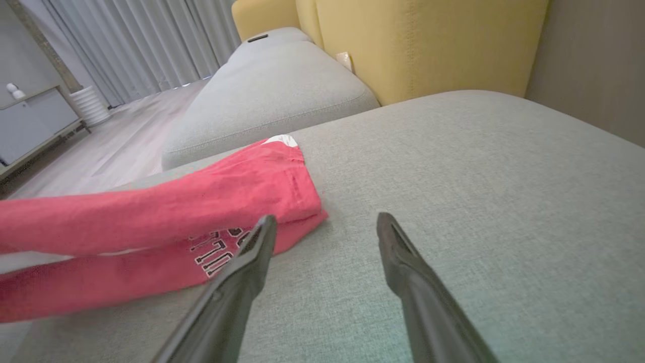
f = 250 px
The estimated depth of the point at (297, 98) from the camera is 59.0 centimetres.
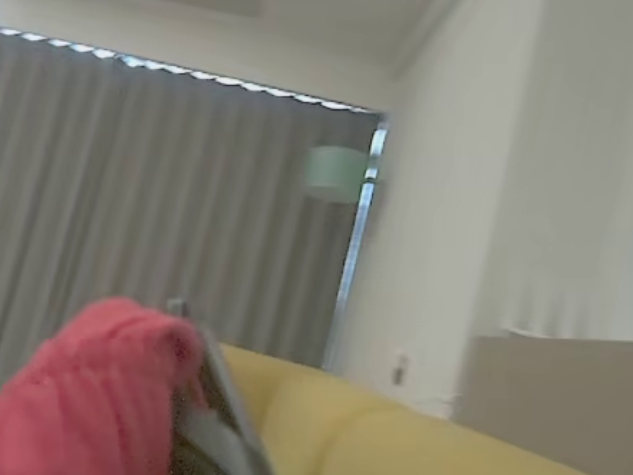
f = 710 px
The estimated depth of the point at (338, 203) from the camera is 394.7 centimetres.
